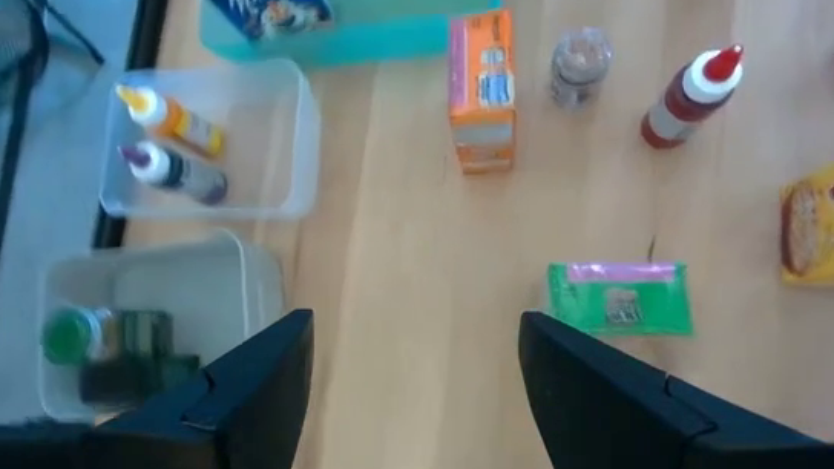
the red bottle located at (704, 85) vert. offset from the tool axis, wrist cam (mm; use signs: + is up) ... +45
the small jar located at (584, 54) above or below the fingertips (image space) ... above
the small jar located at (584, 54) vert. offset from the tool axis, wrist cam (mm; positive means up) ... +64
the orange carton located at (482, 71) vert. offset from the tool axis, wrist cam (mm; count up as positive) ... +52
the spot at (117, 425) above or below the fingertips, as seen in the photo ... below
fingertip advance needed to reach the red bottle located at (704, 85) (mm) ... 212
